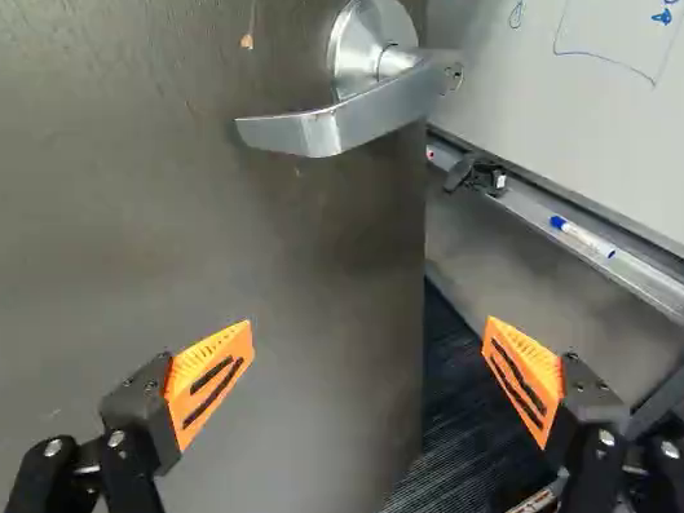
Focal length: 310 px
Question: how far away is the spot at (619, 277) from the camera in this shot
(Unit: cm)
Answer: Approx. 44.2 cm.

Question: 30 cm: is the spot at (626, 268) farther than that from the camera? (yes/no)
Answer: Yes.

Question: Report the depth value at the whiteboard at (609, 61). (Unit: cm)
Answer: Approx. 40.6 cm.

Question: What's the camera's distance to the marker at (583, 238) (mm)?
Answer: Approx. 503 mm.

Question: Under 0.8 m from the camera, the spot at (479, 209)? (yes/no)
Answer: No.

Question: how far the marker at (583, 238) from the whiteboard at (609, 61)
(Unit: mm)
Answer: Approx. 269 mm.

